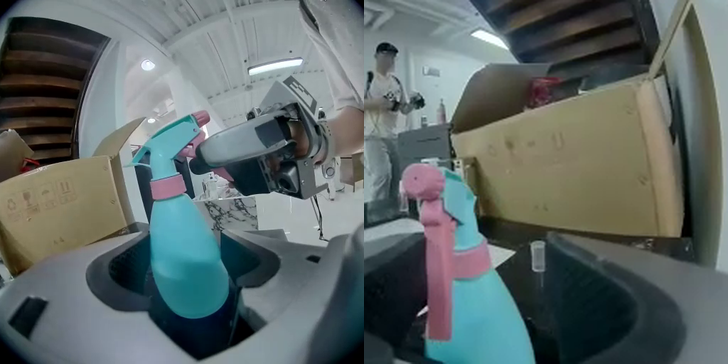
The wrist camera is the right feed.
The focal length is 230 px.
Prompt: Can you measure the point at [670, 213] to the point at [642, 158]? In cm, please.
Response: 13.6 centimetres

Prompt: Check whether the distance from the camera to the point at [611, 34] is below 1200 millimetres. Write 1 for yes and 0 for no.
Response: 0

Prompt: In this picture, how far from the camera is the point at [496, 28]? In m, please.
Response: 1.805 metres

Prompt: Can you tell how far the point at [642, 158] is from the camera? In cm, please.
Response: 40.0 centimetres

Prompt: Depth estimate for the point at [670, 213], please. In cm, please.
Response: 45.3 centimetres

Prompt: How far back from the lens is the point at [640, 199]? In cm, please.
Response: 43.1 centimetres

